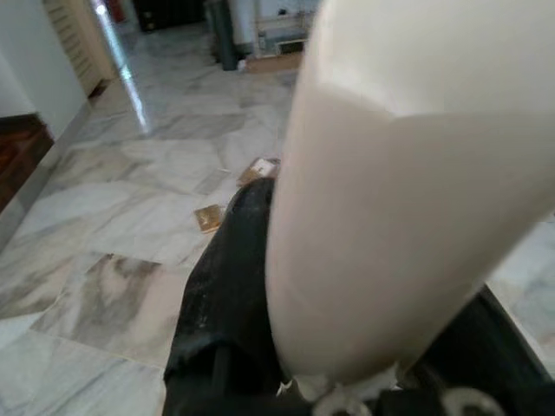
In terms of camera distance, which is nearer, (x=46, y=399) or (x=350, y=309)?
(x=350, y=309)

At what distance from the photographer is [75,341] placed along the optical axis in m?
0.94

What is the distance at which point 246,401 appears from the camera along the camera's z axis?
0.07 m

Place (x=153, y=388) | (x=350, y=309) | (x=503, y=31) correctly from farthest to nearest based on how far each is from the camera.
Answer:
(x=153, y=388) → (x=350, y=309) → (x=503, y=31)

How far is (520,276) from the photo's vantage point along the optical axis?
3.066 feet

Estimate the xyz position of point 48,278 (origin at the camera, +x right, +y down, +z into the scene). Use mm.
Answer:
(-747, 244, 1138)

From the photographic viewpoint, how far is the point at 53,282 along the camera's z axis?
1.12 metres

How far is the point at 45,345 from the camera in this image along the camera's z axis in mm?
947

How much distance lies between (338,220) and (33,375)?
3.688ft

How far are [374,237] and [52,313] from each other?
1219 mm

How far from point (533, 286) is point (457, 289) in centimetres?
106.7

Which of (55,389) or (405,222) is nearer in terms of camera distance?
(405,222)

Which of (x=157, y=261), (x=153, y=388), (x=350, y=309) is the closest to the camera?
(x=350, y=309)

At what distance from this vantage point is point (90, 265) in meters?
1.16

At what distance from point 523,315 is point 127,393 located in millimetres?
972

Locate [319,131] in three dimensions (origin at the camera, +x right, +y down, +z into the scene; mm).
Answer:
(7, -13, 64)

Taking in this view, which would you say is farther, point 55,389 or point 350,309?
point 55,389

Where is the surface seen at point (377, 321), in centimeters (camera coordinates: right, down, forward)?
(2.1, 2.5, 7.4)

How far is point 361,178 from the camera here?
0.197 feet

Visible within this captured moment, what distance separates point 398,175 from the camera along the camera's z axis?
0.06 m

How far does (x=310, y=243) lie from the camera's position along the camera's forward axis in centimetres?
7.1

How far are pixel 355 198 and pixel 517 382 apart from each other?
0.174ft

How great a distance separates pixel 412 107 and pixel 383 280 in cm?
3.2
